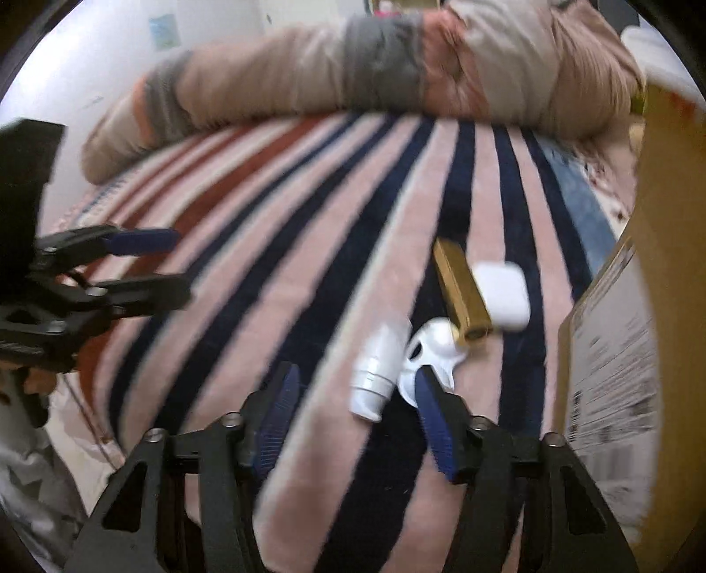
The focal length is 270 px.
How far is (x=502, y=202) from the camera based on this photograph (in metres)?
0.240

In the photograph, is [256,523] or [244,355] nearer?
[256,523]

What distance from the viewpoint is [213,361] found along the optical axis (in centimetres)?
16.3

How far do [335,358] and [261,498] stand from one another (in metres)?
0.093

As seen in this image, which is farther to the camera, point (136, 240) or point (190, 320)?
point (190, 320)

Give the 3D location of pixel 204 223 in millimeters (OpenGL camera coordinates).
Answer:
(-164, 87, -263)

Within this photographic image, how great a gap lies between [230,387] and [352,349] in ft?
0.262

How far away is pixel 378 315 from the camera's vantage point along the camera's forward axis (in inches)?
6.86

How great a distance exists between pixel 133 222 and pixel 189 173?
133 mm

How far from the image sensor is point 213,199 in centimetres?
29.5

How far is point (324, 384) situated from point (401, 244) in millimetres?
123

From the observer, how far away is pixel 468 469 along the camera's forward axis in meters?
0.061

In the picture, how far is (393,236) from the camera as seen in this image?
21.7 cm

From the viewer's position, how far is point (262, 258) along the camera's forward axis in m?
0.217

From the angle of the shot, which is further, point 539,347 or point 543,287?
point 543,287

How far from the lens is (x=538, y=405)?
12.3cm

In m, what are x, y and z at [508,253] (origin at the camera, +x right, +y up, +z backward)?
(0.130, 0.039, -0.196)

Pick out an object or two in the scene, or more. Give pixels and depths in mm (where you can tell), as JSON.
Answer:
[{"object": "white tube", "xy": [380, 370], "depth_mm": 138}, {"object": "cardboard box", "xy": [662, 282]}]
